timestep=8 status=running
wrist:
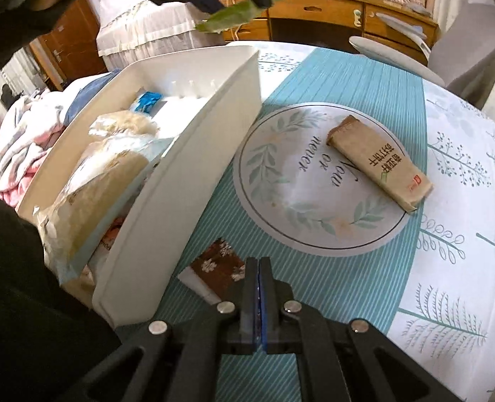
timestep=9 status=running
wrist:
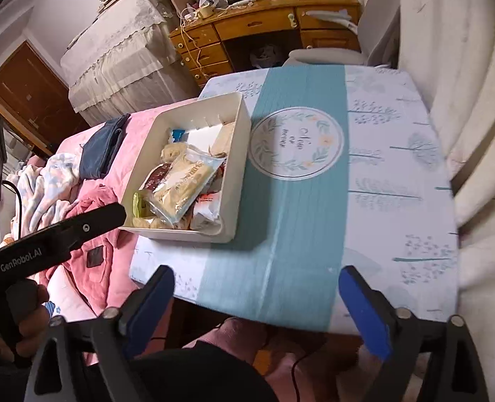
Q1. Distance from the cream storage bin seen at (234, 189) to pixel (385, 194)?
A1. It comes to 271 millimeters.

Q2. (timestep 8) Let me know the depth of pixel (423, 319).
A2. That's 123 millimeters.

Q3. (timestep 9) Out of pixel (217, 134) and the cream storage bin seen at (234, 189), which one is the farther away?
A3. Pixel (217, 134) is the farther one.

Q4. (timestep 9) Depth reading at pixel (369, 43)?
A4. 559 millimeters from the camera.

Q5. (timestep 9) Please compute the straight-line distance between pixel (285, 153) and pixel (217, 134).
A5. approx 188 millimeters

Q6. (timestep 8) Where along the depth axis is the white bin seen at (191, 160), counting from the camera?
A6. Its depth is about 163 millimeters.

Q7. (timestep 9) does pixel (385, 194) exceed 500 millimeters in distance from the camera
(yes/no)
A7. no

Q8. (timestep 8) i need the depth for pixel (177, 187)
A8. Estimated at 156 millimeters.

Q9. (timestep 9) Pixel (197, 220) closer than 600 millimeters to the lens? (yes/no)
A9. yes

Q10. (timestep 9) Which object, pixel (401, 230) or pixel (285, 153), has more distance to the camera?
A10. Pixel (285, 153) is farther.

